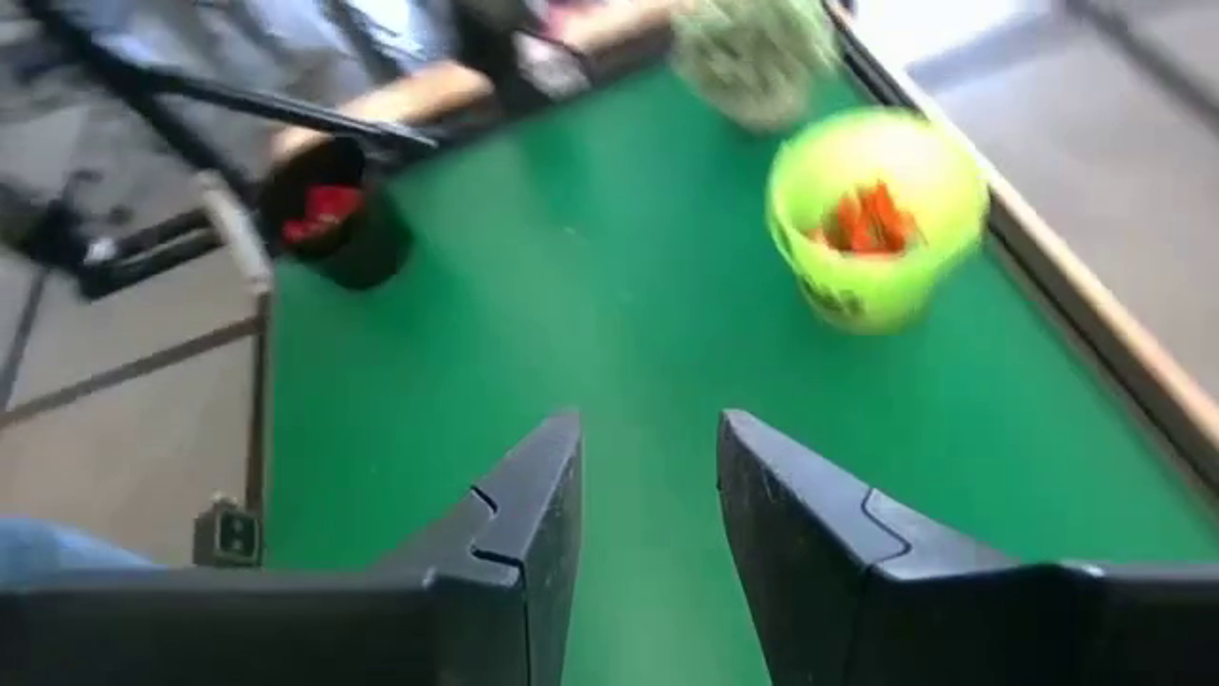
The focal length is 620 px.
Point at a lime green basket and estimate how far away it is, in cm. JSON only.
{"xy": [873, 143], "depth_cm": 50.7}
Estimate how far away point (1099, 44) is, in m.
1.61
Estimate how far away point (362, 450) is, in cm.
59.8
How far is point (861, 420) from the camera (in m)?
0.49
